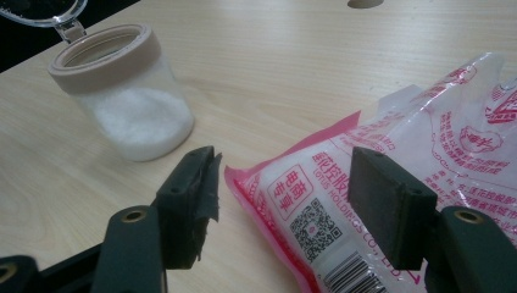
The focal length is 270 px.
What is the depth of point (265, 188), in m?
0.153
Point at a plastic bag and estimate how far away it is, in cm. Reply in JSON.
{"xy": [306, 210], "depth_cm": 12.5}
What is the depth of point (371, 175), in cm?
8.2
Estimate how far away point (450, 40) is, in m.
0.275
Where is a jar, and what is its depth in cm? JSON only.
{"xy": [110, 70], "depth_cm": 17.5}
